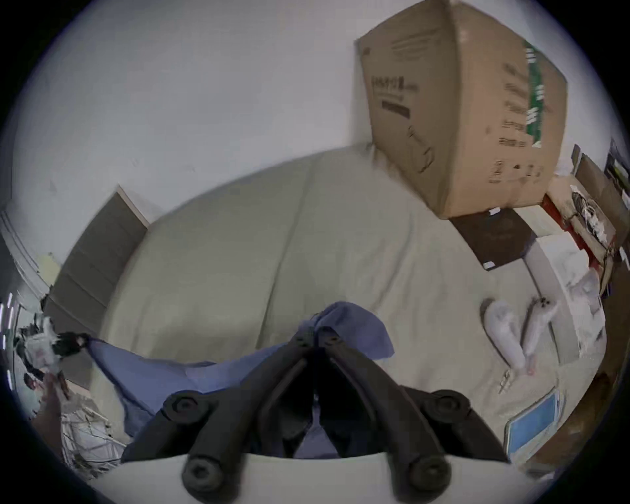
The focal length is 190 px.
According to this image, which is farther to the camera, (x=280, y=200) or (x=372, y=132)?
(x=372, y=132)

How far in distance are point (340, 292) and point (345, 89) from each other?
2.642ft

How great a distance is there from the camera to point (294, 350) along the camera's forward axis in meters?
0.084

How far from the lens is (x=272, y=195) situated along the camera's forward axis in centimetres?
61.8

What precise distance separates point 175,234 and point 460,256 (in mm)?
964

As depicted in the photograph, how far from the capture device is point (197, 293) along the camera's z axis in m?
0.414

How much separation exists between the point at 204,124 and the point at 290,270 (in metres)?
0.794

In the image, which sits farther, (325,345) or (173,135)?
(173,135)

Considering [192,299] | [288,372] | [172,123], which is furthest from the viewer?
[172,123]

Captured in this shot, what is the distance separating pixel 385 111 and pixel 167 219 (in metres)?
1.137

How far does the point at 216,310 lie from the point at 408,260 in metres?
0.419

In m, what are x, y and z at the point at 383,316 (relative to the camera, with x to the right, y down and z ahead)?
(0.114, 0.107, 0.286)

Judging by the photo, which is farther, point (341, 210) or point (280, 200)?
point (280, 200)

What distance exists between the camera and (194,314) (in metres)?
0.375

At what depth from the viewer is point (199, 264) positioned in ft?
1.590

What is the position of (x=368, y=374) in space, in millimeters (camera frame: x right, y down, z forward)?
(21, 49, 63)

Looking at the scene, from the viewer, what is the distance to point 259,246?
0.464m

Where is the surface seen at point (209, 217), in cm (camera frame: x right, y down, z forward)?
(-40.9, -13.3, 64.9)

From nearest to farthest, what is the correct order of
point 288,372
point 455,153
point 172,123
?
point 288,372 → point 455,153 → point 172,123

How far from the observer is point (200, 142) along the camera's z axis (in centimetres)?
68.1

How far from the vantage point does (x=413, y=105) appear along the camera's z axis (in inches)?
12.63

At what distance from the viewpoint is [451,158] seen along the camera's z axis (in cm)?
27.2

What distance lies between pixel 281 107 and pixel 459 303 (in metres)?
0.890
